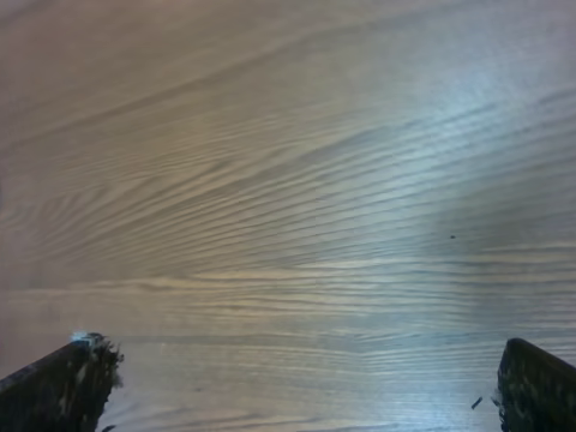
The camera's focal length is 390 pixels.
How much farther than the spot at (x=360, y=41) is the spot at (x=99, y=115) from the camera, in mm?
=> Around 148 mm, I think.
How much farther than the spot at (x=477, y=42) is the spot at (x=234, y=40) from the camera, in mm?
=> Around 96 mm, I think.
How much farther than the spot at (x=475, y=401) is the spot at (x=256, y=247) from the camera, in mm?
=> Around 82 mm, I think.
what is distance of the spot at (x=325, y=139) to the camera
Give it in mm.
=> I'd estimate 372 mm.
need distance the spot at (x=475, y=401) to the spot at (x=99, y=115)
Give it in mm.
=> Roughly 521 mm in a straight line.
